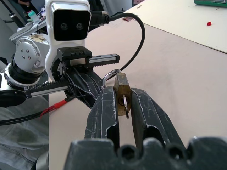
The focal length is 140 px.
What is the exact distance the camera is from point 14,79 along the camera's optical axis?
0.263 meters

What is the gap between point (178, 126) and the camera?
0.647 ft

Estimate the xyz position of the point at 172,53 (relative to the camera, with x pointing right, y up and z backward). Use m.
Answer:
(0.138, 0.071, -0.320)

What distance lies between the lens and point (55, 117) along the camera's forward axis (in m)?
0.307

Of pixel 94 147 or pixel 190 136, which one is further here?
pixel 190 136

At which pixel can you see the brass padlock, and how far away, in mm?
[123,93], 93 mm

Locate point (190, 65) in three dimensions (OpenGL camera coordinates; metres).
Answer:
(0.152, 0.036, -0.272)

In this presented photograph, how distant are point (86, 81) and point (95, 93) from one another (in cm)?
2.7

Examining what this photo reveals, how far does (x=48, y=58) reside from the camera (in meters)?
0.175

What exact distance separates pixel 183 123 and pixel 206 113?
35mm

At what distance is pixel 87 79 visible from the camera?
0.153 m

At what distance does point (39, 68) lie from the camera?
263 millimetres

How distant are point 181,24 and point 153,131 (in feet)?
1.385

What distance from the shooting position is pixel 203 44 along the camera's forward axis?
303 mm

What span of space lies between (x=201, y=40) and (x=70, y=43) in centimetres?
29.2

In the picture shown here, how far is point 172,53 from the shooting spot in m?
0.319

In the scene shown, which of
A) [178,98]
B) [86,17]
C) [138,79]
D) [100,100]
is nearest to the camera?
[100,100]

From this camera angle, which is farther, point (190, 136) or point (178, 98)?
point (178, 98)
